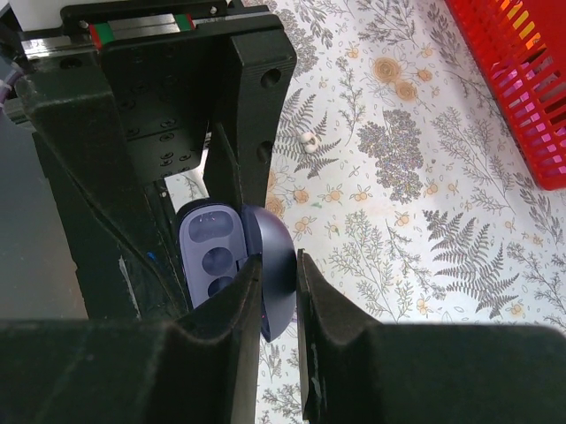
**Question:** How far back from the lens is the spot at (169,119), in metres? Leave out the unit.
**Answer:** 0.137

**Question:** Can you tell me whether the spot at (501,172) or the spot at (111,154) is closer to the camera?
**Answer:** spot at (111,154)

**Question:** Please tell me the depth of the spot at (515,289) as seen from the camera. In metres, please. Leave out the unit.
**Answer:** 0.436

**Question:** Please report the distance between the lens and the spot at (492,32). In metres, please. Leave out the unit.
**Answer:** 0.449

**Question:** What's the distance from my viewpoint to the spot at (550,269), in metres? Leave out the unit.
**Answer:** 0.444

**Question:** What's the distance to the spot at (347,108) from the camera position, in metres? Leave out the unit.
**Answer:** 0.471

**Question:** How far apart, point to point, are the spot at (111,154) and the spot at (515,289), in metres? Leave out the unit.
**Answer:** 0.491

